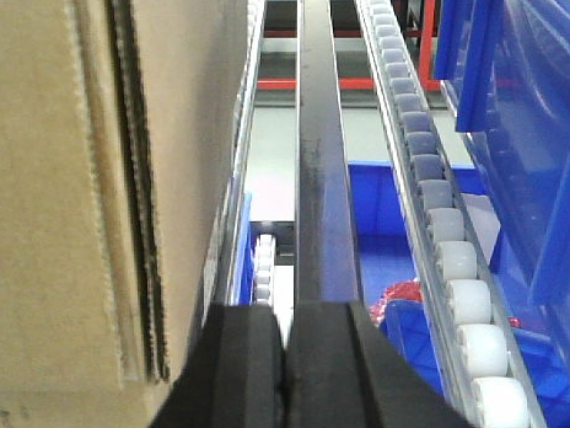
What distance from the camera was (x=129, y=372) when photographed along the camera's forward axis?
170mm

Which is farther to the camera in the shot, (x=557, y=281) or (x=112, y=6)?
(x=557, y=281)

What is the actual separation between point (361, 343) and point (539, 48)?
0.32 metres

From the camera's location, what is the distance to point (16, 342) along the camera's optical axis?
0.16 m

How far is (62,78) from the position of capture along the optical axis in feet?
0.40

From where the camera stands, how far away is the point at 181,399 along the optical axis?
84 millimetres

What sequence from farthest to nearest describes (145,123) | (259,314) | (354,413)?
(145,123)
(259,314)
(354,413)

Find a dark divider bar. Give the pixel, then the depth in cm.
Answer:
(324, 175), 41.2 cm

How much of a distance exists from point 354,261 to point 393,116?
26.5cm

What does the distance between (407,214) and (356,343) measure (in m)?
0.39

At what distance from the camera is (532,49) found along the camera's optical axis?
0.37 metres

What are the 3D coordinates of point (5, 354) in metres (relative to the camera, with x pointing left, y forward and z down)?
(0.074, 0.163, 0.037)

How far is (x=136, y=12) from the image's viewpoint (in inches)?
5.36

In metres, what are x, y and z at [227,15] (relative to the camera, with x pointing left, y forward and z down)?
(0.028, 0.296, -0.099)

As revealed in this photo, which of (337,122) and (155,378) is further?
(337,122)

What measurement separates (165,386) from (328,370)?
0.361ft

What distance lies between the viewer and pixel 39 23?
11.6 centimetres

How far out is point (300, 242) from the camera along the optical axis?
1.189 ft

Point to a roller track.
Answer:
(444,250)
